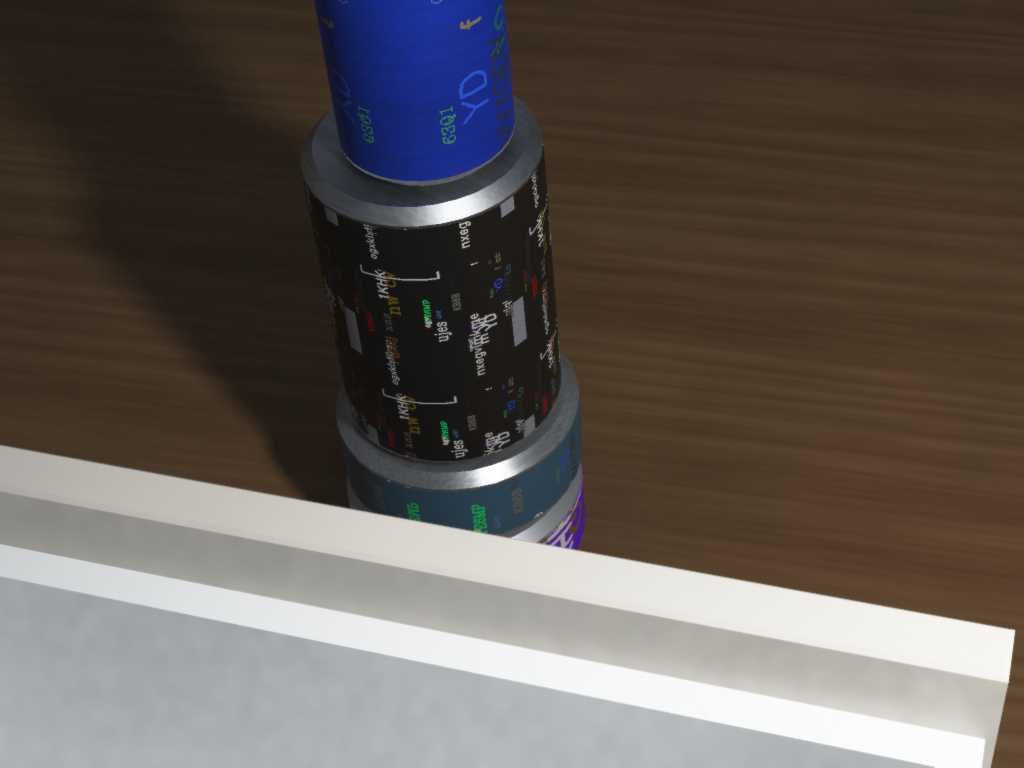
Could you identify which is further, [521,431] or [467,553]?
[521,431]

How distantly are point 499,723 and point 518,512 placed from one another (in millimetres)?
246

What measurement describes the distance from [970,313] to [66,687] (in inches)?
17.43

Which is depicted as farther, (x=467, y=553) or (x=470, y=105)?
(x=470, y=105)

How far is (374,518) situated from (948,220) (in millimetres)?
475

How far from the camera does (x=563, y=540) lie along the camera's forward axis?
632mm

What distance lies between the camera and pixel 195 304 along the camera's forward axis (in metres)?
0.766

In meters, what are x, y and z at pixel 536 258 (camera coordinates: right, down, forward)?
(0.008, -0.039, 0.552)

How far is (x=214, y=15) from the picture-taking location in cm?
92.3

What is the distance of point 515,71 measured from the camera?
869mm

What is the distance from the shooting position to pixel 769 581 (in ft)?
2.093

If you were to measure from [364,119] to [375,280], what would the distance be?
53mm

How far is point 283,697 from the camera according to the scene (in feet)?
1.246

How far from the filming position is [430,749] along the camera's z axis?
1.238 ft

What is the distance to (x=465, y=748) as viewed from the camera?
0.373m

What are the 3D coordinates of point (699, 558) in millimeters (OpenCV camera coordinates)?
(68, 63, 648)

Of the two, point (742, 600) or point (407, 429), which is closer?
point (742, 600)
